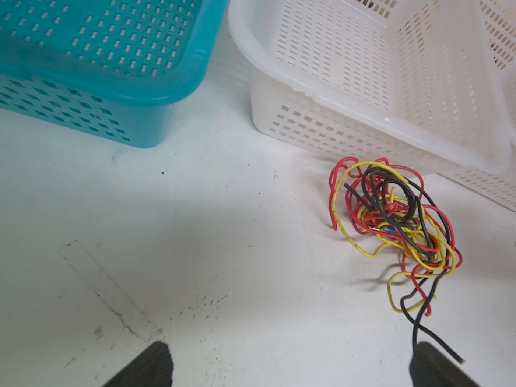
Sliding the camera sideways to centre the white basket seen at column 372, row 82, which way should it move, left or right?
right

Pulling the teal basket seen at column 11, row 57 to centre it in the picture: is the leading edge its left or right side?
right

